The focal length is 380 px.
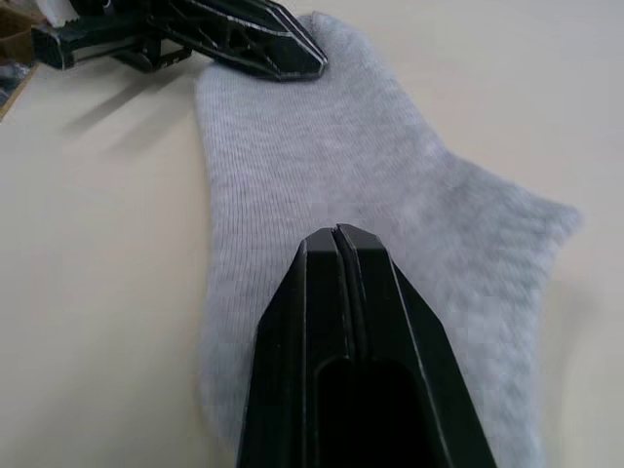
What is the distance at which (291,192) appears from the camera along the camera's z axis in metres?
0.114

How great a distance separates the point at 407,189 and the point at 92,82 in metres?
0.169

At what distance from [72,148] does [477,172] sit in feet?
0.493

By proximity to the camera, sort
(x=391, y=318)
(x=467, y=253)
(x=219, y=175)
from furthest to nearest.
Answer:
(x=219, y=175)
(x=467, y=253)
(x=391, y=318)

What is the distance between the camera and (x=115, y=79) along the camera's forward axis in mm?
190

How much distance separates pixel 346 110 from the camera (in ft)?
0.447

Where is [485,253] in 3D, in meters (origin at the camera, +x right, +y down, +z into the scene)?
(0.037, 0.005, 0.083)

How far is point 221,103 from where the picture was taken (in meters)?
0.143

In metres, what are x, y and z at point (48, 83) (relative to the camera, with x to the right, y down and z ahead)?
(-0.129, -0.071, 0.185)

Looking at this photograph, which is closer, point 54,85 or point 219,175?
point 219,175

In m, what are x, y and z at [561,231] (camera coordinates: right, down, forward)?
(0.052, 0.001, 0.080)

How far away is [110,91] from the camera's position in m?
0.182

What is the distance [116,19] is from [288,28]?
7.0 cm

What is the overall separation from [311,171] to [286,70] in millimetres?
56

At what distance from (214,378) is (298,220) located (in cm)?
4.7

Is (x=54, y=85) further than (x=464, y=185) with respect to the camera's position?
Yes

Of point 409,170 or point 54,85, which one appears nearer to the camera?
point 409,170

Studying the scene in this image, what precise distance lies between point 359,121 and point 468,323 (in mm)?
80

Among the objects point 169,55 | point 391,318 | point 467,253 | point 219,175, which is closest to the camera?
point 391,318

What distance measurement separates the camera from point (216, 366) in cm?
7.7

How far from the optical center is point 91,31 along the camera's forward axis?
0.477 ft

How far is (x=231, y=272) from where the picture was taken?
0.310ft

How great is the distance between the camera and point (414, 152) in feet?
0.380
